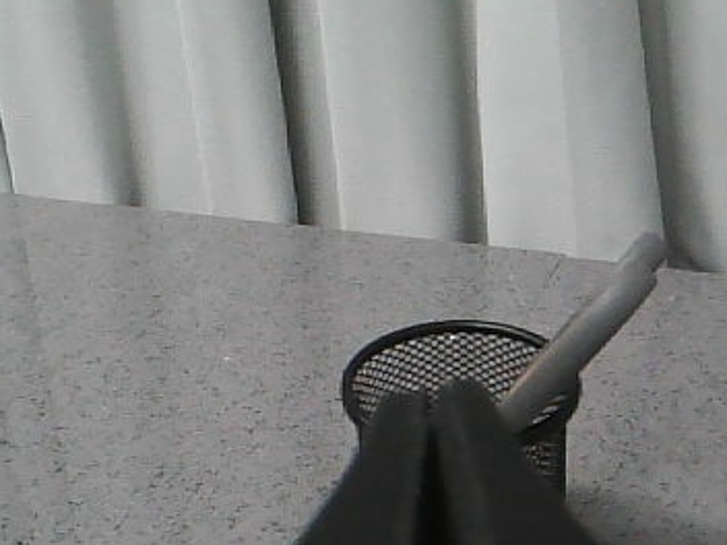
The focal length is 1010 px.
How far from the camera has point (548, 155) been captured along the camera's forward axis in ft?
2.262

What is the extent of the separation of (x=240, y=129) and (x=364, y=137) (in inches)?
3.97

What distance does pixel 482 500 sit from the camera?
0.088 m

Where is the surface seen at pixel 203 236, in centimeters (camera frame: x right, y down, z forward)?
(-12.2, -2.8, 78.2)

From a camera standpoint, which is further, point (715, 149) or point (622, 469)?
point (715, 149)

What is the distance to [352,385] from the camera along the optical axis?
391mm

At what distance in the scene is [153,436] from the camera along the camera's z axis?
0.539m

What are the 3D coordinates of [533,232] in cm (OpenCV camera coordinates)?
(12.3, -2.9, 72.2)

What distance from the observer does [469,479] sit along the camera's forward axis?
92 millimetres

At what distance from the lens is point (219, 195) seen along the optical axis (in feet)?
2.658

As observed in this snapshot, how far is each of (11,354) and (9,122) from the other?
30.7 cm

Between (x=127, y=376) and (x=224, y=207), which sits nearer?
(x=127, y=376)

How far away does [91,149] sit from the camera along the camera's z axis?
0.846 m

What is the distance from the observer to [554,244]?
2.348 feet

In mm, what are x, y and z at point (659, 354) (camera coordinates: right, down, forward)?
(170, 47, 577)

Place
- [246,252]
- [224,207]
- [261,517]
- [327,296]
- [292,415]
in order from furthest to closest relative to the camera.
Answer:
[224,207]
[246,252]
[327,296]
[292,415]
[261,517]

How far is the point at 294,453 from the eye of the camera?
0.516 m

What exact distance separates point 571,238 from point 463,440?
0.624 metres

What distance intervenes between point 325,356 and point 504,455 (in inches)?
20.07

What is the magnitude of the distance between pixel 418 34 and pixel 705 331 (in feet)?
0.936

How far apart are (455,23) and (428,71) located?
3.9 cm

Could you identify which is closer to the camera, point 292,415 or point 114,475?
point 114,475

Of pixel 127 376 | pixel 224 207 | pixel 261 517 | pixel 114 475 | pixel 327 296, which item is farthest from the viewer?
pixel 224 207
